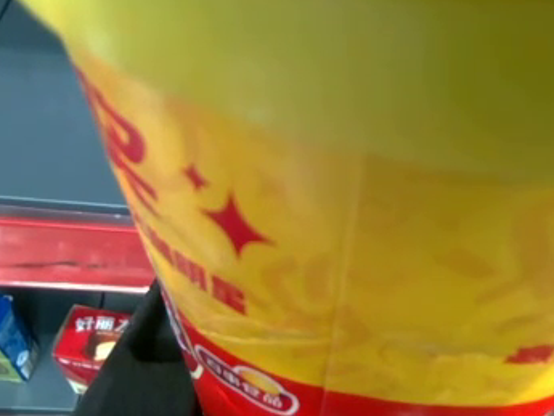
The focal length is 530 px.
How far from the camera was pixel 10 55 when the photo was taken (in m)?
0.351

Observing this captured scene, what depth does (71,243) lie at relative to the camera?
11.48 inches

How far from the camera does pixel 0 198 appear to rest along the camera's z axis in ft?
0.952

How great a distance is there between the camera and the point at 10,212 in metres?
0.286

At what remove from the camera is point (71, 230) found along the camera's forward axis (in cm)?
28.9

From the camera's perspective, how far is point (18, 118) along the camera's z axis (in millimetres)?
322

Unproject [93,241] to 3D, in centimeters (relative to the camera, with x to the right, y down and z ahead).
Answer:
(-9.8, 1.8, 29.2)

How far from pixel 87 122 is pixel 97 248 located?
8.1cm

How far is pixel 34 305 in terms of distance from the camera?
23.69 inches

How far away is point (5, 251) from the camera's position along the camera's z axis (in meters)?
0.292

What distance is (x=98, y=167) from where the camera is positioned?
0.306 meters

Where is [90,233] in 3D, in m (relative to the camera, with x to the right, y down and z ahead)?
(-0.099, 0.014, 0.290)

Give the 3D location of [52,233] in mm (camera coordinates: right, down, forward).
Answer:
(-119, 14, 289)
